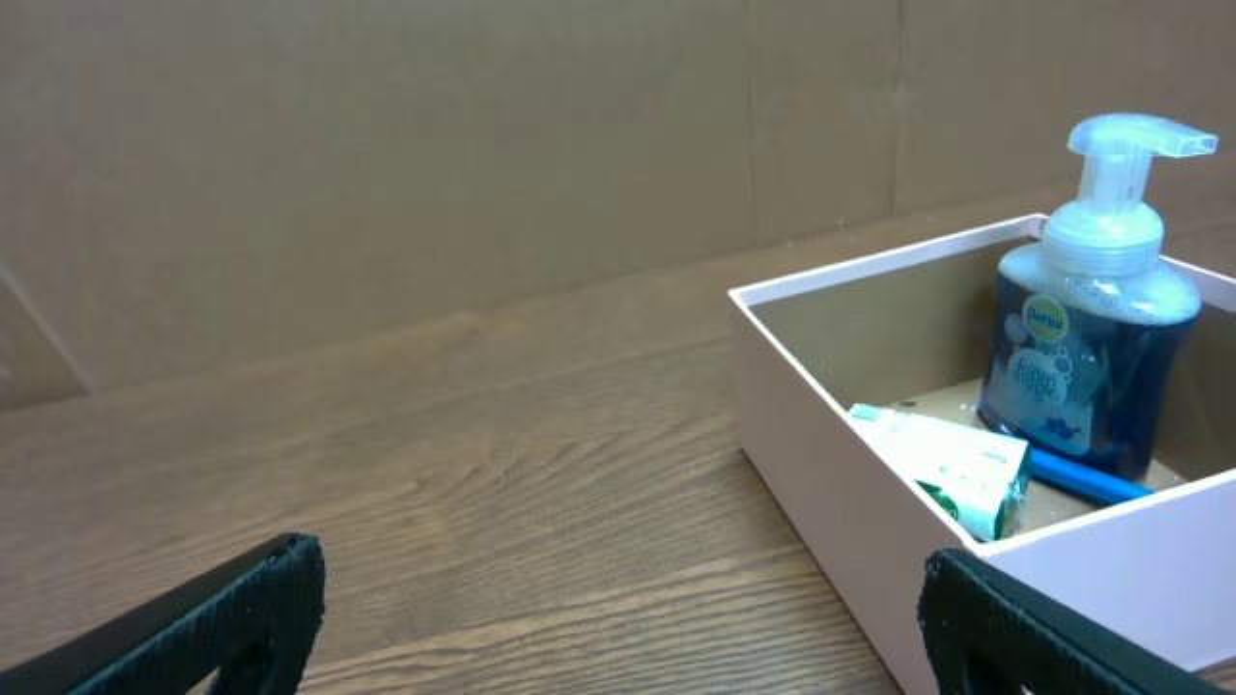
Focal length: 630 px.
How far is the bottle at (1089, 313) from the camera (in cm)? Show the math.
Actual size ≈ 15.4 cm
Edge pixels: (1046, 448), (1154, 118)
Size in the image = √((1154 − 1046)² + (448 − 118)²) = 347 px
Distance = focal length × actual size / size in the image = 630 × 15.4 / 347 = 28.0 cm
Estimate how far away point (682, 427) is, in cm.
40.2
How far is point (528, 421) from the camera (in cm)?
43.6
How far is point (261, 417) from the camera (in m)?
0.51
